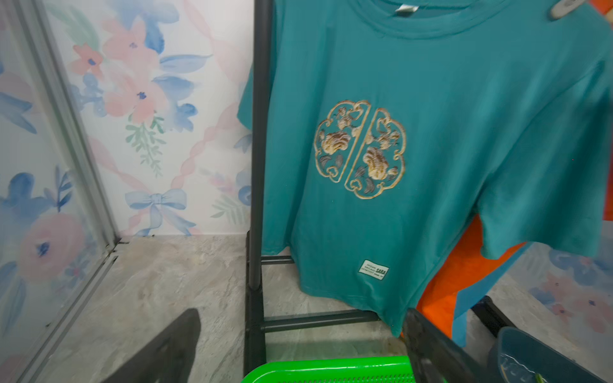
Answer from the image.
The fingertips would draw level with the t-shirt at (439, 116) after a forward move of 8.9 inches.
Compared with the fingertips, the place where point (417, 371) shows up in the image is lower.
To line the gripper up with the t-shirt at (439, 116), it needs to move 7.0 inches to the right.
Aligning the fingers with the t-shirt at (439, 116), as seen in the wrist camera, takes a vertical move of 1.9 inches up.
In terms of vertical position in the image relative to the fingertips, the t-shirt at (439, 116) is further up.
